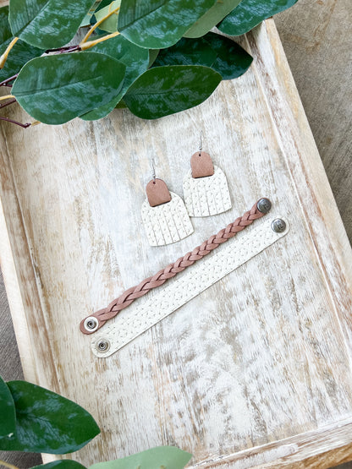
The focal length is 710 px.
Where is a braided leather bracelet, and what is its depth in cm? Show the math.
Location: (174, 267)
Opposite edges: (81, 331), (271, 203)
Span in the image = sqrt((271 - 81)**2 + (331 - 203)**2) = 229 px
Physical span ~ 21.4 cm
Depth = focal length * physical span / span in the image = 710 * 21.4 / 229 = 66.3 cm
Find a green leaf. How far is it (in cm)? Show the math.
Location: (68, 85)
Opposite edges: (15, 96), (123, 73)
Span in the image = sqrt((123 - 15)**2 + (96 - 73)**2) = 110 px
Physical span ~ 8.6 cm
Depth = focal length * physical span / span in the image = 710 * 8.6 / 110 = 55.5 cm
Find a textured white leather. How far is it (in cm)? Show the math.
Location: (184, 286)
Opposite edges: (91, 349), (286, 220)
Span in the image = sqrt((286 - 91)**2 + (349 - 220)**2) = 234 px
Physical span ~ 21.7 cm
Depth = focal length * physical span / span in the image = 710 * 21.7 / 234 = 65.8 cm
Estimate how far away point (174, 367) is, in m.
0.650
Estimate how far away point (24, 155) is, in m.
0.698
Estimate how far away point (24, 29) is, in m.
0.543
